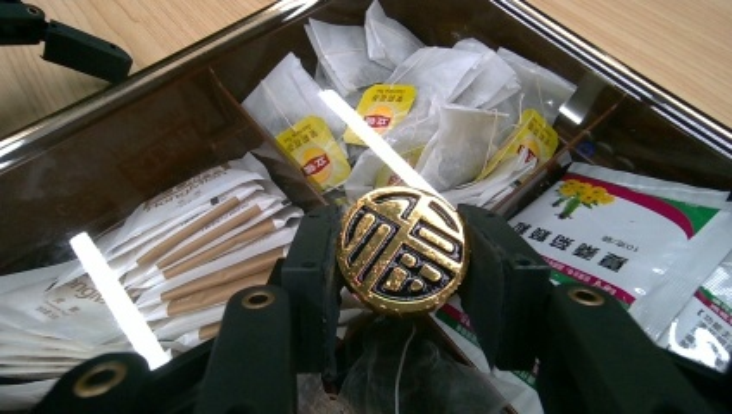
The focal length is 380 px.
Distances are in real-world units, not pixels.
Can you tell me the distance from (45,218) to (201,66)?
0.292 ft

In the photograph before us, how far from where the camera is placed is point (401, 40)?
19.1 centimetres

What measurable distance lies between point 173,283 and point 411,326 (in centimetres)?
8.4

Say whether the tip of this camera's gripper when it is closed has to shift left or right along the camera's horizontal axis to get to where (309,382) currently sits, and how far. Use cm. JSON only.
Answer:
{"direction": "left", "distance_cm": 2.5}

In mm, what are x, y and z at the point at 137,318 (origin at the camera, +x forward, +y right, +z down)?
(124, -76, 37)

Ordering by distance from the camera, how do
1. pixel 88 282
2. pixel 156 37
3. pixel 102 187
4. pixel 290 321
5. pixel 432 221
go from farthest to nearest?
pixel 156 37 > pixel 102 187 > pixel 88 282 > pixel 432 221 > pixel 290 321

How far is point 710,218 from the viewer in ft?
0.433

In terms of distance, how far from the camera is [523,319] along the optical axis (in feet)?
0.233

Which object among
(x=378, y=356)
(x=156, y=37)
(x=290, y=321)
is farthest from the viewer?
(x=156, y=37)

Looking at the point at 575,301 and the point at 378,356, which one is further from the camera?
the point at 378,356

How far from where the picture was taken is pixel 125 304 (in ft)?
0.422

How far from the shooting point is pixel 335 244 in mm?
87

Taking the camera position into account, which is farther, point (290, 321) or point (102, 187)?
point (102, 187)

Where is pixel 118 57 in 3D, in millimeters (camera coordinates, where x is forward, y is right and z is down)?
(220, -146, -88)

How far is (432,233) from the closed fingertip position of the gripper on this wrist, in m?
0.026

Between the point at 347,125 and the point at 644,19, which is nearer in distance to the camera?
the point at 347,125

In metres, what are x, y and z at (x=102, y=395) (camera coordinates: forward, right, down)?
(0.050, -0.036, 0.026)

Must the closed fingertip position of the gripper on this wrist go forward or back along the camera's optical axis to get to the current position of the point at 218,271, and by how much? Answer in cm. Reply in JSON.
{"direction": "forward", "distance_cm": 1.9}

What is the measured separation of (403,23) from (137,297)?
0.180 m

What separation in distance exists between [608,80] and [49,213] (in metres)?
0.237

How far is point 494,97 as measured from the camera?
16.1 centimetres

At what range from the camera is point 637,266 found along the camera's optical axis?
12.3 cm

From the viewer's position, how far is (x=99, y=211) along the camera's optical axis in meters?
0.169

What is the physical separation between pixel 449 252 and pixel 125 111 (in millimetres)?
141

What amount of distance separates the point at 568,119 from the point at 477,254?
0.125 meters

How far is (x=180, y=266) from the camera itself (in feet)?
0.445

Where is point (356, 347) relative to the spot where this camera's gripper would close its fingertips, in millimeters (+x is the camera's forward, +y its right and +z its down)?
(1, -11, 36)
